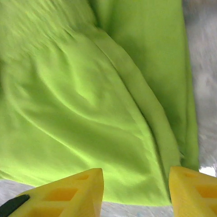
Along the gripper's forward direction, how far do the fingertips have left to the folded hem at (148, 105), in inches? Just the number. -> 2.0
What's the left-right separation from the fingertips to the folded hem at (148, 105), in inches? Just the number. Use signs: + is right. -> 0.4
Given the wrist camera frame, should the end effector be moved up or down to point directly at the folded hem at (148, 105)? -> up
